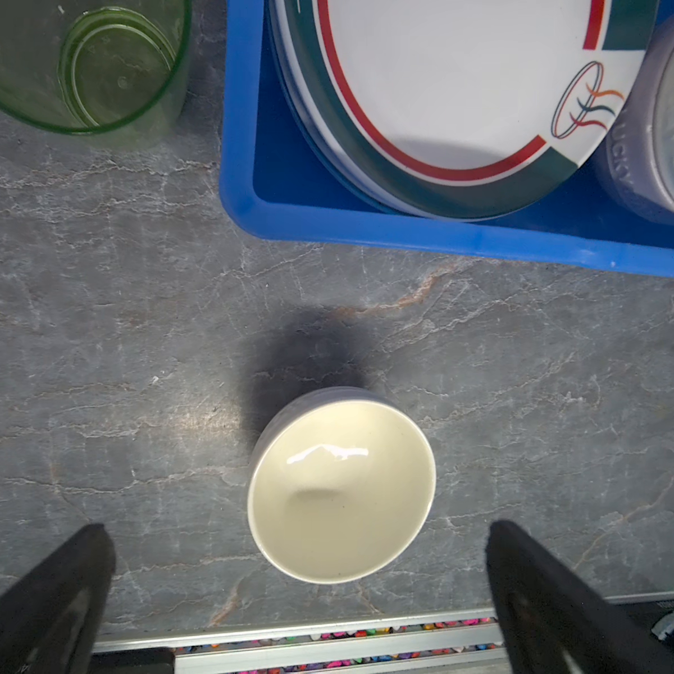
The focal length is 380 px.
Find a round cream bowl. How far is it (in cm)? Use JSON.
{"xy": [342, 483], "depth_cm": 28.5}
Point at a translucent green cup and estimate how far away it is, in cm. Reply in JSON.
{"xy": [80, 66], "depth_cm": 20.2}
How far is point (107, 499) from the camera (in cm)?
26.3
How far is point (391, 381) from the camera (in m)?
0.282
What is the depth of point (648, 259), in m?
0.178
